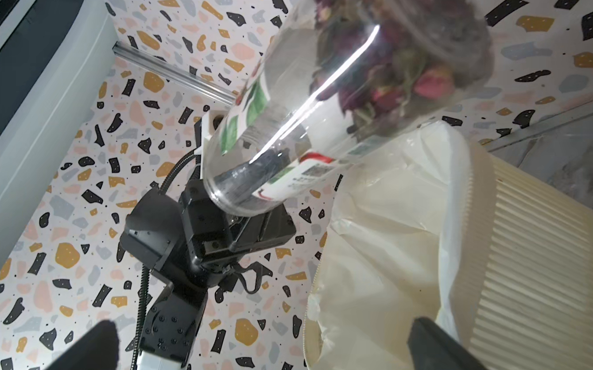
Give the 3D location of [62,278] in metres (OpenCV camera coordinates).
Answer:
(-0.600, 0.223, 0.715)

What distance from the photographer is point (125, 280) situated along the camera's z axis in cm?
74.8

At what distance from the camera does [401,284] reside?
0.425 m

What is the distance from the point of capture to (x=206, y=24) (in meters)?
0.635

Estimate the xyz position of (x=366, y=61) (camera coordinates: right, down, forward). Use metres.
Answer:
(0.020, -0.034, 0.088)

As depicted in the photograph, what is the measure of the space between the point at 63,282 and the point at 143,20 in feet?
2.146

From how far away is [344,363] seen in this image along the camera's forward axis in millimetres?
332

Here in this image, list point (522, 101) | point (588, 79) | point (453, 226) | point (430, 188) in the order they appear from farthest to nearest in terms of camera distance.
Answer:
point (522, 101) > point (588, 79) > point (430, 188) > point (453, 226)

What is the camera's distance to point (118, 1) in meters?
0.653

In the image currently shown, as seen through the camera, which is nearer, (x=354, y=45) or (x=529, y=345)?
(x=354, y=45)

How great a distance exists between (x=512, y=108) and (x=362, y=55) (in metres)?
0.630

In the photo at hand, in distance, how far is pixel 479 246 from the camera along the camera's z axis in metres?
0.197

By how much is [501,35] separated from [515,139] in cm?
22.8

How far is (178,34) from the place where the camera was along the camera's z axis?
2.290ft

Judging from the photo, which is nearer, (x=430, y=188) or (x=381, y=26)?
(x=381, y=26)

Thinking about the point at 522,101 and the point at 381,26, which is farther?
the point at 522,101

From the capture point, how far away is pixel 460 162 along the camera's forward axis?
21.4 centimetres

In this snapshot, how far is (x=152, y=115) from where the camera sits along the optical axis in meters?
0.825

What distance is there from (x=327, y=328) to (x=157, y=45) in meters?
0.774

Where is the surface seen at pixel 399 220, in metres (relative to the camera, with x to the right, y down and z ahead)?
(0.136, 0.043, 0.424)

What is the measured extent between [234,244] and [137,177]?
67.9 centimetres

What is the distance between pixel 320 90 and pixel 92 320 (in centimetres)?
87.6

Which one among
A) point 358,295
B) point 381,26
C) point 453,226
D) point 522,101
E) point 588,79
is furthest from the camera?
point 522,101
